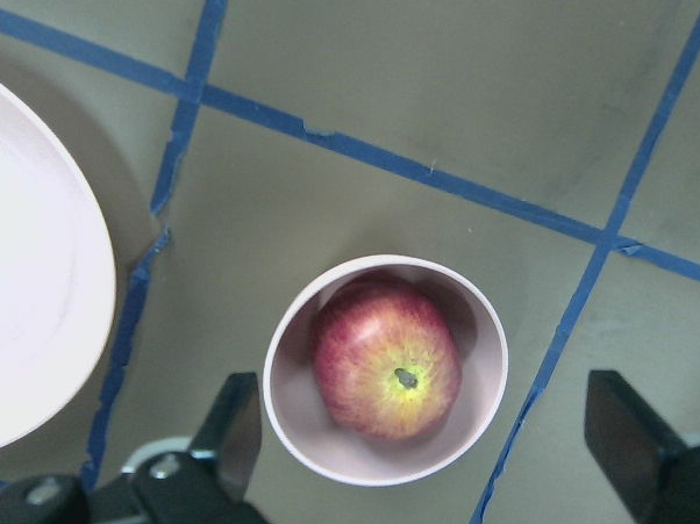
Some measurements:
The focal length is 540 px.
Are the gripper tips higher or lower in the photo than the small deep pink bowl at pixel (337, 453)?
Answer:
higher
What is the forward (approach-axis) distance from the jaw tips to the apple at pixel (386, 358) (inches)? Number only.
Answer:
3.3
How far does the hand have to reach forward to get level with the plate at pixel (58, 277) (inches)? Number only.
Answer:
4.1
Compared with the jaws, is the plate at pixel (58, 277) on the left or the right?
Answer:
left
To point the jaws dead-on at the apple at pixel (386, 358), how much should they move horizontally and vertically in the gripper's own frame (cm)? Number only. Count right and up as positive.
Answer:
-1.1, -2.6
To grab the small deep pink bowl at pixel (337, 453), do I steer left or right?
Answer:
left
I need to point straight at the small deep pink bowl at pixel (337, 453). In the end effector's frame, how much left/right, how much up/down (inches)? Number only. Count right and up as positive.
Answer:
-1.4, -3.3
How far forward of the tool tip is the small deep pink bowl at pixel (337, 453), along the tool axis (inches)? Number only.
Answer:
3.9
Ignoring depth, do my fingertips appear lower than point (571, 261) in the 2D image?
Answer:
yes
